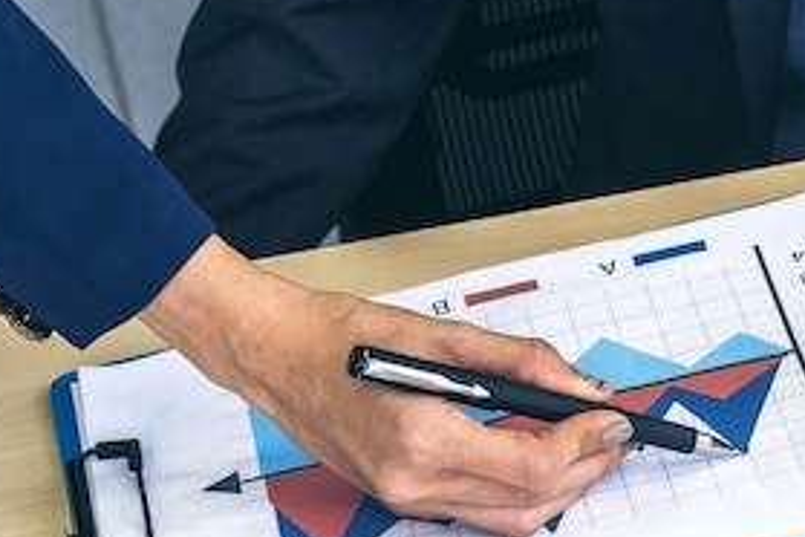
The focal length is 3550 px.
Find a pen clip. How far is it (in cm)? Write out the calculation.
Location: (414, 376)
Edges: (350, 359), (489, 396)
Apparent size = √((489 − 350)² + (396 − 359)²) = 144 px
Physical size ≈ 4.5 cm
Distance from the camera = focal length × physical size / apparent size = 3550 × 4.5 / 144 = 110.9 cm
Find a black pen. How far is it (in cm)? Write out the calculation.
Location: (520, 399)
Edges: (347, 359), (740, 451)
Apparent size = √((740 − 347)² + (451 − 359)²) = 404 px
Physical size ≈ 12.8 cm
Distance from the camera = focal length × physical size / apparent size = 3550 × 12.8 / 404 = 112.5 cm
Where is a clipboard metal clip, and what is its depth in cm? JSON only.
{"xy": [90, 535], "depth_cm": 116.1}
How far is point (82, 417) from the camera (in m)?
1.221
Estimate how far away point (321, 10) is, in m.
1.447
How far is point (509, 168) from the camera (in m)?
1.547
